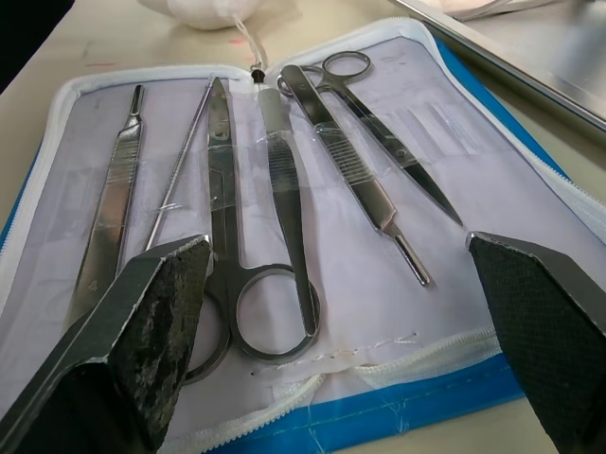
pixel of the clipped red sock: No clipped red sock visible
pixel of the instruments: (285,199)
